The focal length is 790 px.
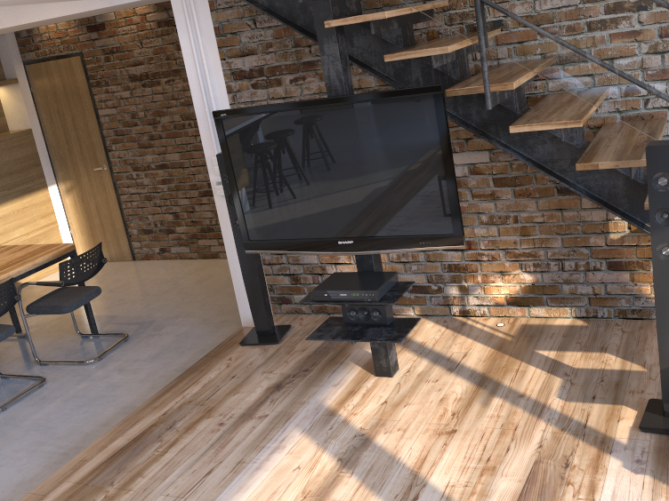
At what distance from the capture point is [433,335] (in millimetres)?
4605

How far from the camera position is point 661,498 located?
286cm

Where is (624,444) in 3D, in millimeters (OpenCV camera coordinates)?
(1196, 800, 3222)

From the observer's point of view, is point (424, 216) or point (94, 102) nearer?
point (424, 216)

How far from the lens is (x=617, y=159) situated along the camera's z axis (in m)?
3.25

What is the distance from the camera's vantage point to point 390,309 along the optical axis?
157 inches

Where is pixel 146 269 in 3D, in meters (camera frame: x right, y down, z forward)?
(-1.85, 0.19, 7.81)

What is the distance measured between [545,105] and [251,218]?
1566 millimetres

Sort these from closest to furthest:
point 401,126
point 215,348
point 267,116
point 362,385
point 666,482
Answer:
point 666,482
point 401,126
point 267,116
point 362,385
point 215,348

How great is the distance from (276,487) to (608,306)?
7.06 ft

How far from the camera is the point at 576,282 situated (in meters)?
4.40

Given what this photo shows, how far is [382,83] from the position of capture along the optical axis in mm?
4512

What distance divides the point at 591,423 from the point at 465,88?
61.4 inches

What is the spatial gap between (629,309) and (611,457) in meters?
1.37

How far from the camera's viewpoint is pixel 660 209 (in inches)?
119

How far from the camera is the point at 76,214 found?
328 inches

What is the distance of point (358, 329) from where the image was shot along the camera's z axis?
398 centimetres

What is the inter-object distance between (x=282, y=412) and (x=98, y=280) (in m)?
4.27

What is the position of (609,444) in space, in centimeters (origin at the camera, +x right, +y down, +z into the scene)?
(114, 80, 324)

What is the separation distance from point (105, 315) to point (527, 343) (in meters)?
3.80

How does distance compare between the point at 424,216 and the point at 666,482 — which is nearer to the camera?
the point at 666,482

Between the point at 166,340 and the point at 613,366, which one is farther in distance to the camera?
the point at 166,340

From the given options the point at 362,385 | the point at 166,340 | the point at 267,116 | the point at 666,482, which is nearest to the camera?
the point at 666,482
